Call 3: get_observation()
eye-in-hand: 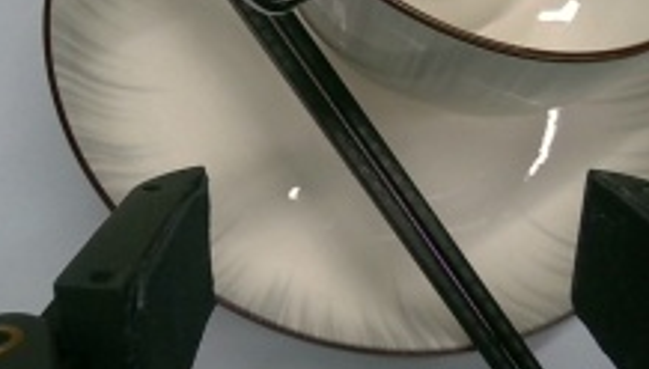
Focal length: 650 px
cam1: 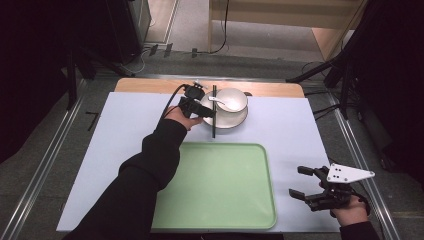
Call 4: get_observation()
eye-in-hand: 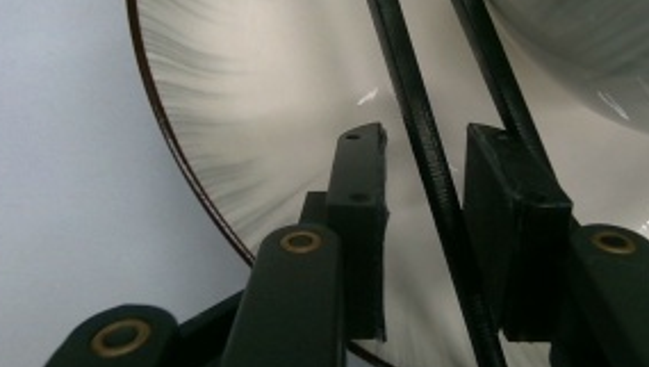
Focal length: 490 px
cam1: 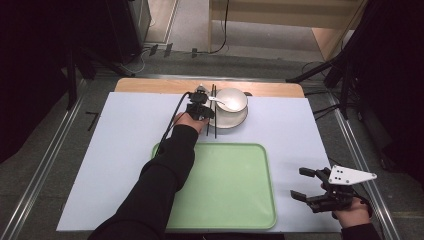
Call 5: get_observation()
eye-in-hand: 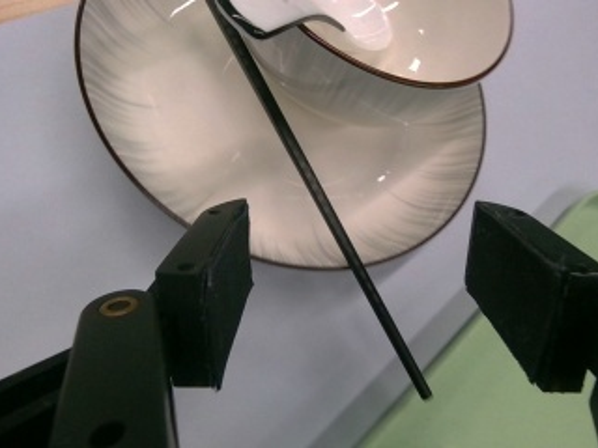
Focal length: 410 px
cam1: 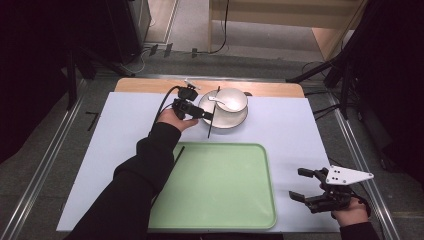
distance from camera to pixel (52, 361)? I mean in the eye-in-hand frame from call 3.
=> Roughly 2.6 in.
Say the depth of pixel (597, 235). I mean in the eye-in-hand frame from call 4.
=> Its depth is about 2.7 in.
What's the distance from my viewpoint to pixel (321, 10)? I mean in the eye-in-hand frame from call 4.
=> 4.8 in or so.
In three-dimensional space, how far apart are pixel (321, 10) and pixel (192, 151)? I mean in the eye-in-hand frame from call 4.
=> Straight line: 2.2 in.
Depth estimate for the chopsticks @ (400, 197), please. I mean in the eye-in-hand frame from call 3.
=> It's about 6.1 in away.
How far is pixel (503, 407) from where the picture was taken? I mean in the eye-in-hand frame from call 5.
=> It's roughly 7.2 in from the lens.
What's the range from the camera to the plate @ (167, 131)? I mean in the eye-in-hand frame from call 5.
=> It's about 6.9 in away.
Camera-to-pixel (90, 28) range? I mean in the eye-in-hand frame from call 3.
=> It's 6.9 in away.
